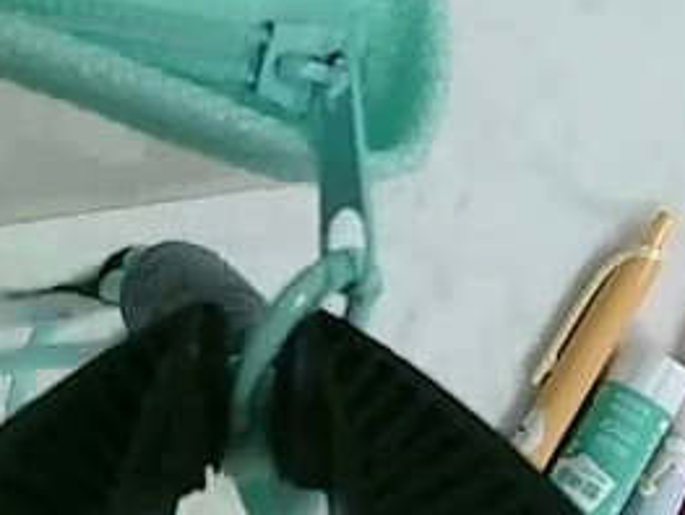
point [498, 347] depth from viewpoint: 0.321 metres
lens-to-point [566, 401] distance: 0.318 metres
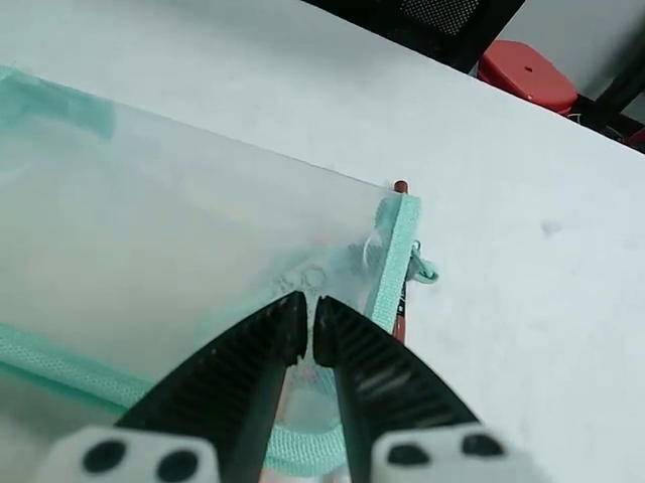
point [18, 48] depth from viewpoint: 0.253 metres
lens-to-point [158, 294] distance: 0.208 metres
